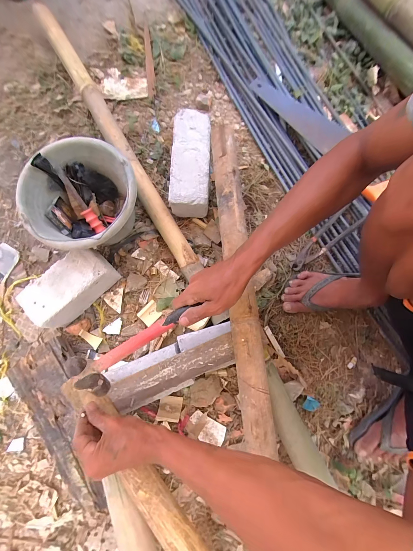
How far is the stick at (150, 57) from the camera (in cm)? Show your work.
Endpoints: (145, 23), (152, 99)
Real size ≈ 24.2 cm
Size in pixels = √((152 − 145)² + (99 − 23)²) = 76 px
Focal length ≈ 220 px
Depth = focal length × real size ÷ size in pixels = 220 × 24.2 ÷ 76 = 70.1 cm
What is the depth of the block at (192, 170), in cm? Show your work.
Endpoints: (192, 109), (187, 217)
Real size ≈ 29.4 cm
Size in pixels = √((192 − 187)² + (217 − 109)²) = 108 px
Depth = focal length × real size ÷ size in pixels = 220 × 29.4 ÷ 108 = 59.9 cm
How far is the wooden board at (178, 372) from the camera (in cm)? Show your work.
Endpoints: (108, 397), (232, 340)
Real size ≈ 28.0 cm
Size in pixels = √((232 − 108)² + (397 − 340)²) = 136 px
Depth = focal length × real size ÷ size in pixels = 220 × 28.0 ÷ 136 = 45.3 cm
